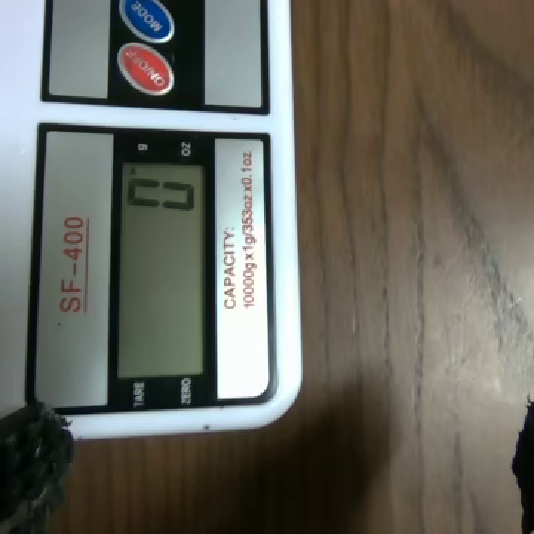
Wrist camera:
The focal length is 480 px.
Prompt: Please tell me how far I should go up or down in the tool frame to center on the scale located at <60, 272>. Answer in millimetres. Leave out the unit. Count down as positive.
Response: -22

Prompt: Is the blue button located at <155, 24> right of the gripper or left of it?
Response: left

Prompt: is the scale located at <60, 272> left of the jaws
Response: Yes

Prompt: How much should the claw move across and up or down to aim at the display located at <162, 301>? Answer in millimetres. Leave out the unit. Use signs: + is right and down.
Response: [-31, -14]

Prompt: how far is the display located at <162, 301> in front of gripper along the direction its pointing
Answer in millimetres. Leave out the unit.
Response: 29

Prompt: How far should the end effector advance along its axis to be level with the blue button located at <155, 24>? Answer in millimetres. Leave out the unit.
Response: 71

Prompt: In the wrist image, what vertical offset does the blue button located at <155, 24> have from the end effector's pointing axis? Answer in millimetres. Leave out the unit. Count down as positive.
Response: -74

